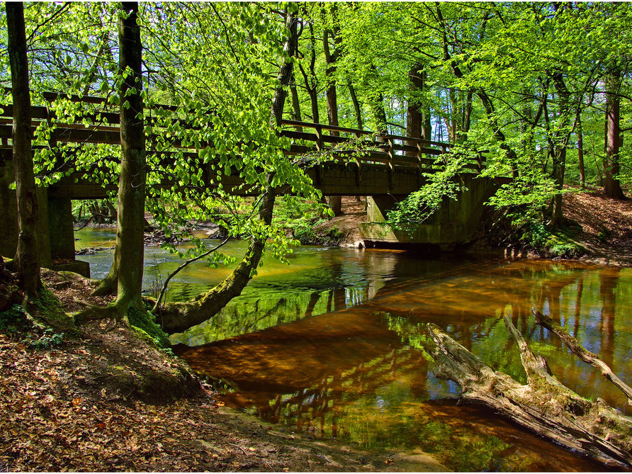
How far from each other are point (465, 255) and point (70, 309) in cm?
1582

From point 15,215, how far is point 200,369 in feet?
16.9

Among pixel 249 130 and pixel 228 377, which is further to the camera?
pixel 228 377

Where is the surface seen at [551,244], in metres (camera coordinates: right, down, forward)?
(9.48, 0.32, 16.00)

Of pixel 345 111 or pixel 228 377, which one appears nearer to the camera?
pixel 228 377

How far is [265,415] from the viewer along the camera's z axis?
4.34 metres

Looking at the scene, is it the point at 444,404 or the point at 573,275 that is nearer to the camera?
the point at 444,404

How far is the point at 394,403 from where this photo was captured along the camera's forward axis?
4.72 meters

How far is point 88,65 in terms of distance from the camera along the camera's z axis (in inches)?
203

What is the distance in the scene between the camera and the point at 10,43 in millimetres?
4024

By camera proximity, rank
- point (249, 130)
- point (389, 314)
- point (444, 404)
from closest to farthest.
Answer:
point (249, 130) → point (444, 404) → point (389, 314)

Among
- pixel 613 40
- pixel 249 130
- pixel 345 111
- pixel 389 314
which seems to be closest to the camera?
pixel 249 130

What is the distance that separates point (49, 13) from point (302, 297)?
749 cm

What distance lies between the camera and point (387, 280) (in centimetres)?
1242

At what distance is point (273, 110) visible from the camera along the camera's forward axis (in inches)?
266

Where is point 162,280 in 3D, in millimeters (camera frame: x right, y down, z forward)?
(-4346, 1226, 11118)

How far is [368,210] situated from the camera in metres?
19.1

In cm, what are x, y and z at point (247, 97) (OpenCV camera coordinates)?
(-81, -164, 464)

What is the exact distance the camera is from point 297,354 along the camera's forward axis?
6266mm

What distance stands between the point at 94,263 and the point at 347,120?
1953cm

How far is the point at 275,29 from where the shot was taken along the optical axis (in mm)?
3929

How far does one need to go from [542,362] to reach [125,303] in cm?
514

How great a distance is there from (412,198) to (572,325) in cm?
918
